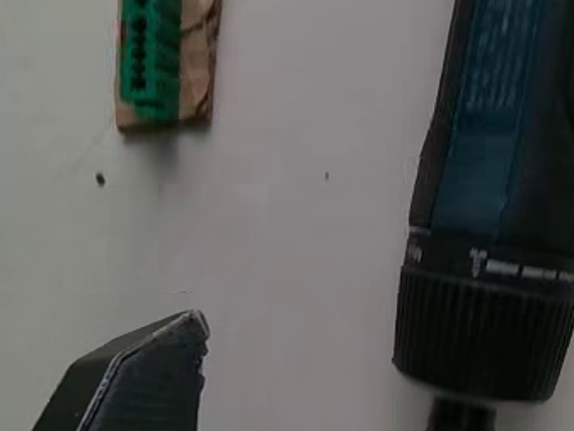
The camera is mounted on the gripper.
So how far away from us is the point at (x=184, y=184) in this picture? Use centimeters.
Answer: Estimated at 17.2 cm.
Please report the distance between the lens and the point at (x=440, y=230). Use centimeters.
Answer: Close to 13.4 cm.
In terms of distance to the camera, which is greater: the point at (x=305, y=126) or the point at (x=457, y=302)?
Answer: Looks like the point at (x=305, y=126).
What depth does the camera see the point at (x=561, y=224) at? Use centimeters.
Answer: Around 12.7 cm.
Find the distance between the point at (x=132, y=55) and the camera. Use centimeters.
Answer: About 16.9 cm.
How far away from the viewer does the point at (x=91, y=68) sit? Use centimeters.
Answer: 18.1 cm or so.
